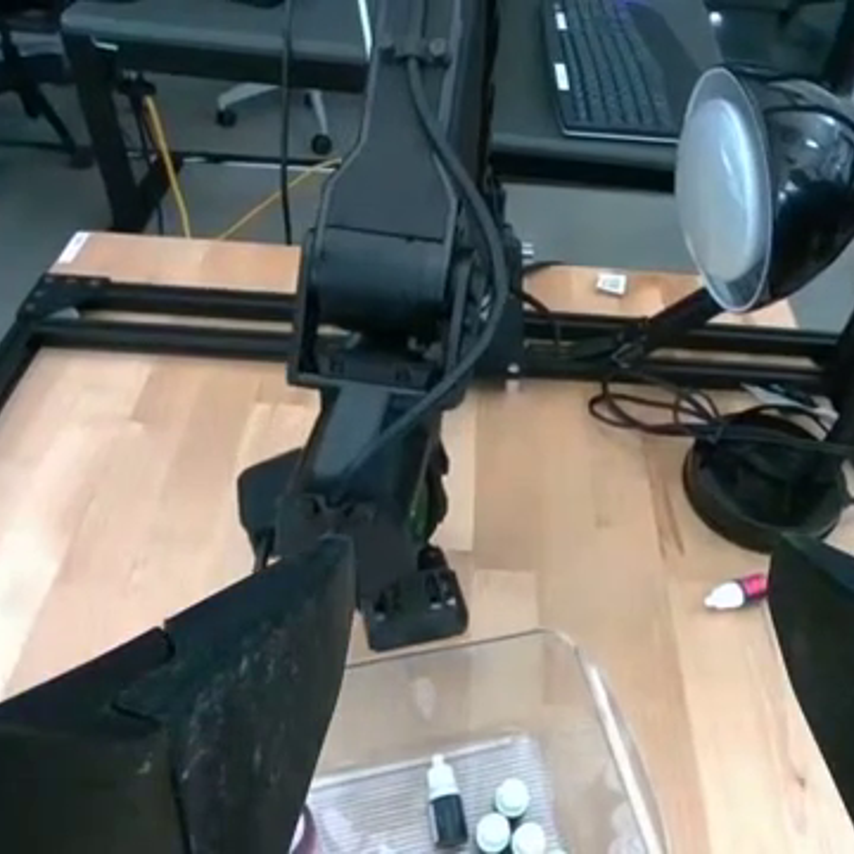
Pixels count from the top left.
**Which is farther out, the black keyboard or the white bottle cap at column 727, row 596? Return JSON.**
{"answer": "black keyboard"}

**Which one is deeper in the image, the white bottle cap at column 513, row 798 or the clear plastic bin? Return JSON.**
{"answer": "clear plastic bin"}

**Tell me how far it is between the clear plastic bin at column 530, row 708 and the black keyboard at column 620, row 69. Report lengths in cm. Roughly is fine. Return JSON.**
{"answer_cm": 85}

